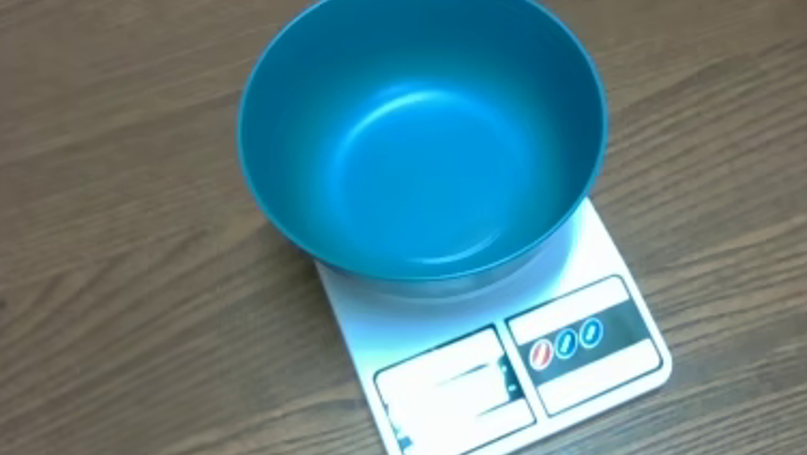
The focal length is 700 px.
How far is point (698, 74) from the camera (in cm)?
45.3
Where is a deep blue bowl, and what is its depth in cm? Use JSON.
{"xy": [421, 112], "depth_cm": 38.6}
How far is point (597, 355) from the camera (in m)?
0.361
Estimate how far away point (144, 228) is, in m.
0.406
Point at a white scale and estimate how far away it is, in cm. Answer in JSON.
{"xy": [494, 363], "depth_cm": 35.6}
